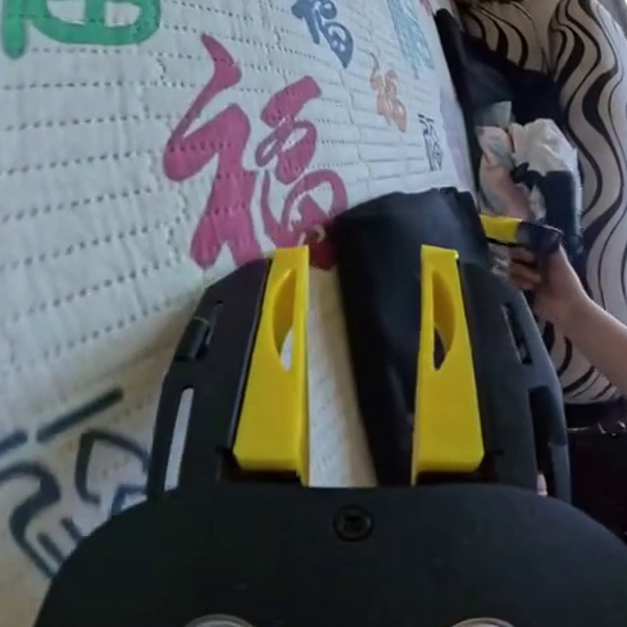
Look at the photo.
**Question:** Looking at this photo, what's the depth of the spot at <351, 54>?
**Answer:** 9.2 inches.

**Question:** From the camera, how far is the spot at <100, 142>?
**Answer:** 4.2 inches.

**Question:** How far back from the lens is the spot at <412, 54>?
**Answer:** 13.7 inches.

**Question:** i need the depth for the spot at <328, 54>
**Answer:** 8.2 inches.

**Question:** Which is nearer to the camera, would you say: the spot at <621, 33> or the spot at <610, 7>?
**Answer:** The spot at <621, 33>.

**Question:** Q: distance between the spot at <391, 205> and the spot at <328, 54>?
**Answer:** 4.7 inches.

